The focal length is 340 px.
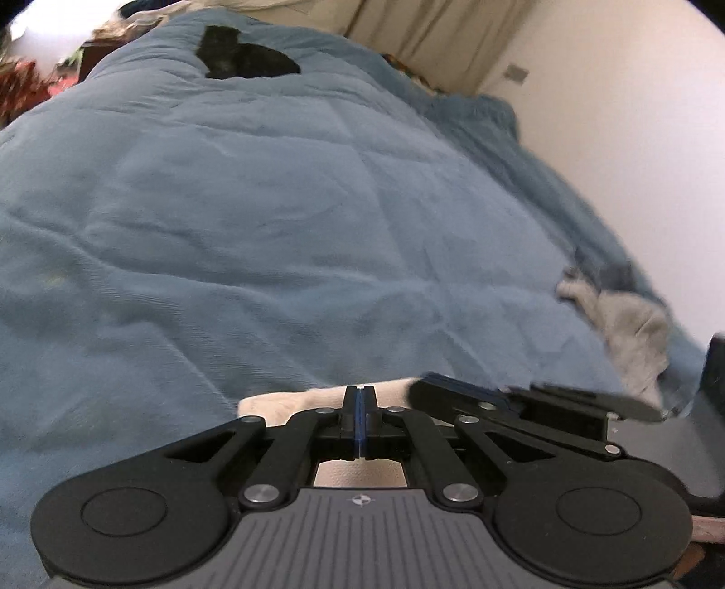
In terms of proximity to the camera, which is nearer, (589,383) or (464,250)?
(589,383)

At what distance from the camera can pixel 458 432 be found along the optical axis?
0.09 meters

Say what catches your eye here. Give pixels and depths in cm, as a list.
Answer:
- crumpled grey garment [635, 326]: 40.4 cm
- blue blanket [271, 204]: 30.3 cm
- cream folded cloth [290, 400]: 16.0 cm

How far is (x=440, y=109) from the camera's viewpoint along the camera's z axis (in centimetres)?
124.9

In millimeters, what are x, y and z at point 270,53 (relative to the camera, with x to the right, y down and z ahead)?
(-284, -806, 768)

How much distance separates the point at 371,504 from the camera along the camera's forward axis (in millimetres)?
59

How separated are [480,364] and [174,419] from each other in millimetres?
218

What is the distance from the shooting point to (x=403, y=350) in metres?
0.24

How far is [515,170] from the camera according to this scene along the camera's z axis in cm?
96.4

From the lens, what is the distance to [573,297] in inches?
13.99

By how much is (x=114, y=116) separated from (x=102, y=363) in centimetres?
39.5

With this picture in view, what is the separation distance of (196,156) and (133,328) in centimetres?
24.2

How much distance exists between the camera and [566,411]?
0.14 metres

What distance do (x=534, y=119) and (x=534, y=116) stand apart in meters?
0.02

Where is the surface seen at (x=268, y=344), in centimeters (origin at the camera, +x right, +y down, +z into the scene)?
(-6.2, 1.8, 21.2)

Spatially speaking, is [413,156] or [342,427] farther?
[413,156]

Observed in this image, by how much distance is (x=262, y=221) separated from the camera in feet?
0.93

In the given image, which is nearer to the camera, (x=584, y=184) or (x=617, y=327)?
(x=617, y=327)
